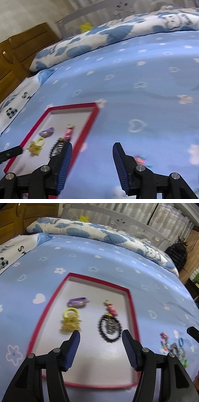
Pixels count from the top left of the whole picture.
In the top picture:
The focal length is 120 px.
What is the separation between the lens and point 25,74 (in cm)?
108.3

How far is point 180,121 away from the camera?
210 mm

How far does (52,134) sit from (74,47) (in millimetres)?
844

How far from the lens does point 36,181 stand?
2.18 inches

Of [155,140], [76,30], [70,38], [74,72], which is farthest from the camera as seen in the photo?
[76,30]

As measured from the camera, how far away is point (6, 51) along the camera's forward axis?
912 millimetres

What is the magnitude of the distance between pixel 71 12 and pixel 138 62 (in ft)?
7.215

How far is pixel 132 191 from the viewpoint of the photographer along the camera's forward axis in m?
0.058

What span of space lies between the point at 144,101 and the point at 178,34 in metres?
0.719

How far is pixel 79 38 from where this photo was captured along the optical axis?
1.012 m

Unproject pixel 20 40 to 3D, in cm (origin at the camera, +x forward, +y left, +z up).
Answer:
(106.6, 86.1, 69.7)

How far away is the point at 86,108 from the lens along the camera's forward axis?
1.176 ft

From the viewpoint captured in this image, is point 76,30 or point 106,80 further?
point 76,30

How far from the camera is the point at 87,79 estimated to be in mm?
539

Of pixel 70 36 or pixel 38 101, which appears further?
pixel 70 36

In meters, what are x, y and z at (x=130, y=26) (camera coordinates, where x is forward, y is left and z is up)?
(0.804, -0.241, 0.565)

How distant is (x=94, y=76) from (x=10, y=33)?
4.231ft
